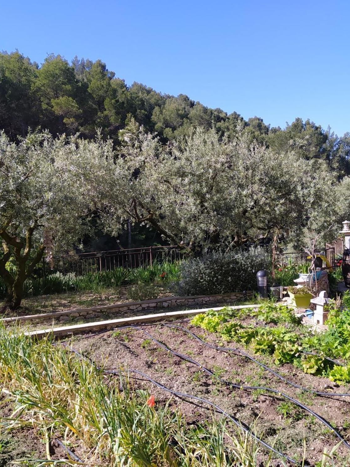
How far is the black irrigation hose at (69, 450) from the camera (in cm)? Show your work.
Opposite edges: (55, 438), (82, 462)
Real span ≈ 22.1 cm
Apparent span = √((82 - 55)² + (462 - 438)²) = 36 px
Focal length ≈ 370 px
Depth = focal length × real span / apparent span = 370 × 22.1 / 36 = 227.1 cm
